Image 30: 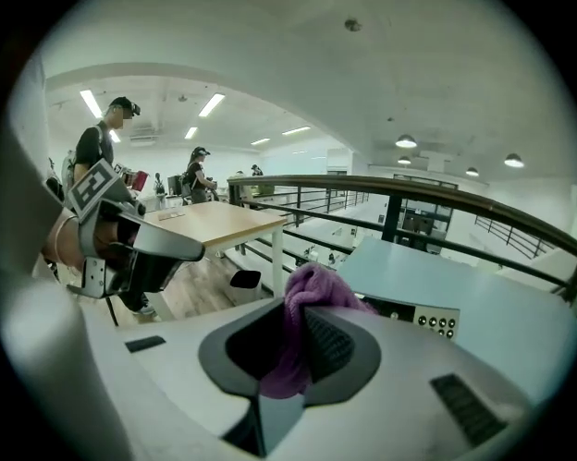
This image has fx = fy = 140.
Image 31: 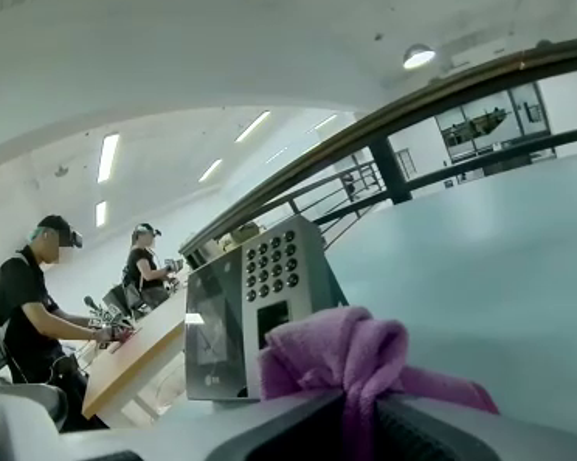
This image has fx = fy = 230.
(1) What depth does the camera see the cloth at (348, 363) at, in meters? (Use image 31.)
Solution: 0.09
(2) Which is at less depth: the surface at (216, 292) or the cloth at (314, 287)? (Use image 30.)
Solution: cloth at (314, 287)
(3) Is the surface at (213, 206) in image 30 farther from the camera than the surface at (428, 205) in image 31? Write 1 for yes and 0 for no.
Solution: 1
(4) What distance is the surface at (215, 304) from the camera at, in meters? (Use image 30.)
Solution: 1.10
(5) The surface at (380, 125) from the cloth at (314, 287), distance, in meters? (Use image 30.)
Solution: 5.01
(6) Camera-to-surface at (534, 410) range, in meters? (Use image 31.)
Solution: 0.05
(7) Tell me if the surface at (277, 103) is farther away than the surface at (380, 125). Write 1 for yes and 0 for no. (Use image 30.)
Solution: 0
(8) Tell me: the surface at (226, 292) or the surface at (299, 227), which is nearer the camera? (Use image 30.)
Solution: surface at (226, 292)
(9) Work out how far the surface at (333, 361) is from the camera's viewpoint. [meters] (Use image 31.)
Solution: 0.10
